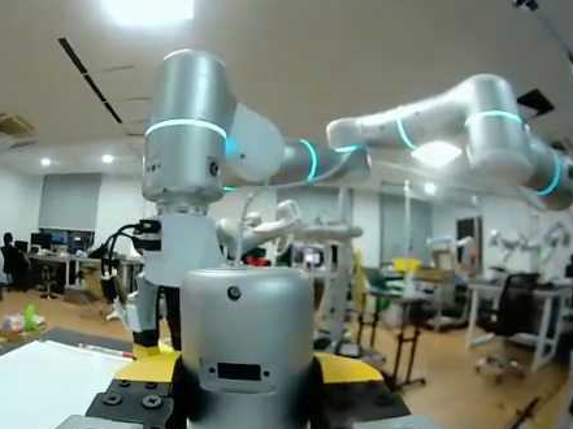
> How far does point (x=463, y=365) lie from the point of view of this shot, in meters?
1.90 m.
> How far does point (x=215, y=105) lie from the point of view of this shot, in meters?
0.30 m.
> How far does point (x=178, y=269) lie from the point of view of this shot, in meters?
0.27 m.
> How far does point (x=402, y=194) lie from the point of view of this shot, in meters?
4.82 m.
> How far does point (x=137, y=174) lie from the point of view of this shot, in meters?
4.52 m.
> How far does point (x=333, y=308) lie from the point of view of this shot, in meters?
2.07 m.
